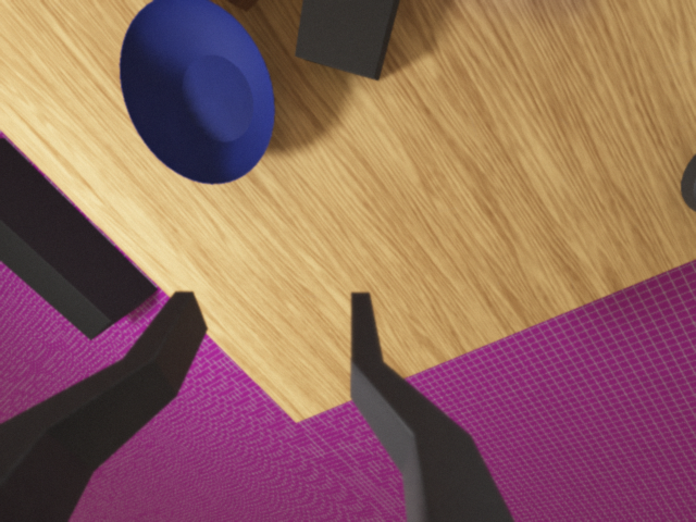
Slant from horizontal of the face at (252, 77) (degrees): 34
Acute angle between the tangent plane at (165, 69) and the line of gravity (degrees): 54
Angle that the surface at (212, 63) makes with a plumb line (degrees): 90
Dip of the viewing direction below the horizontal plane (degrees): 62
